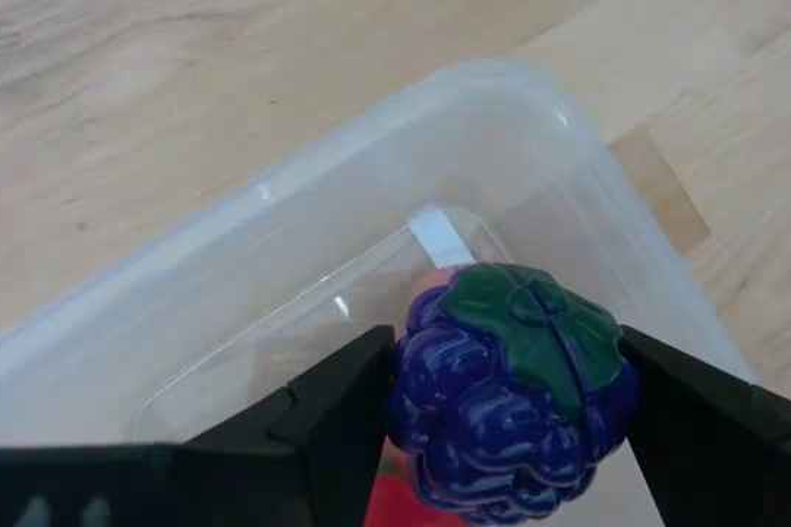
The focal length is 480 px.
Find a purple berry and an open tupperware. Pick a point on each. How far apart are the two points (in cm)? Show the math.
Purple berry: pixel (510, 384), depth ≈ 7.7 cm
Open tupperware: pixel (210, 278), depth ≈ 14.5 cm
Difference across the image ≈ 8.7 cm
Depth difference = 14.5 − 7.7 = 6.8 cm
Distance = √(difference across the image² + depth difference²) = √(8.7² + 6.8²) = 11.0 cm
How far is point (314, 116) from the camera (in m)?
0.155
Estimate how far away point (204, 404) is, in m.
0.143
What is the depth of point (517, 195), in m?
0.164
